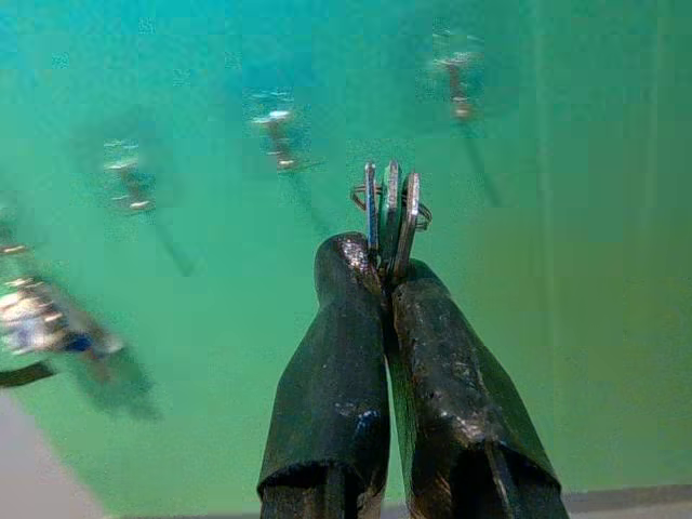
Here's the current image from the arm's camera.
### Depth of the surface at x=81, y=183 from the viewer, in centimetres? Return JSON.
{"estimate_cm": 25.3}

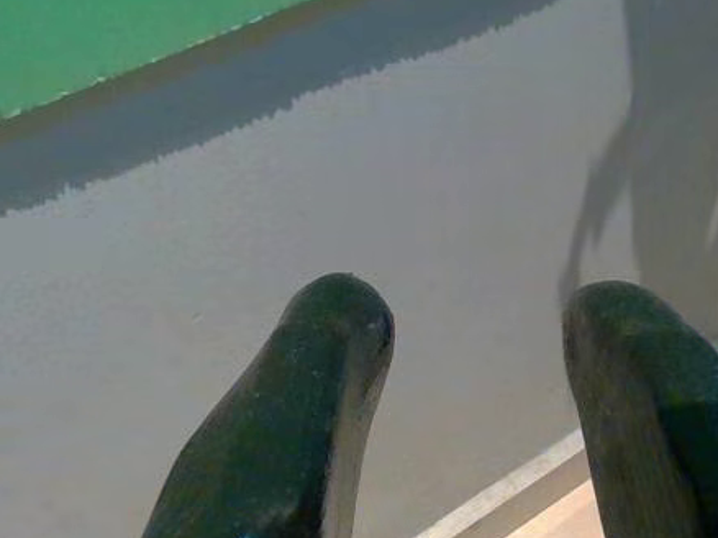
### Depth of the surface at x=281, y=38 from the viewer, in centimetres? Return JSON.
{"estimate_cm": 23.5}

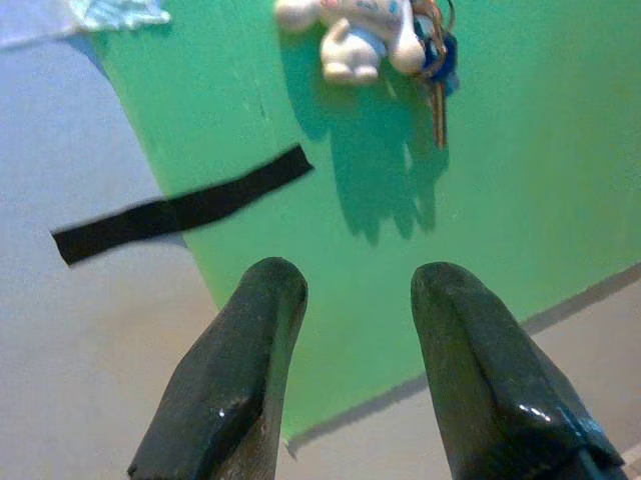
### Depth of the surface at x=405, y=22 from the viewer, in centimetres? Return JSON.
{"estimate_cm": 14.6}

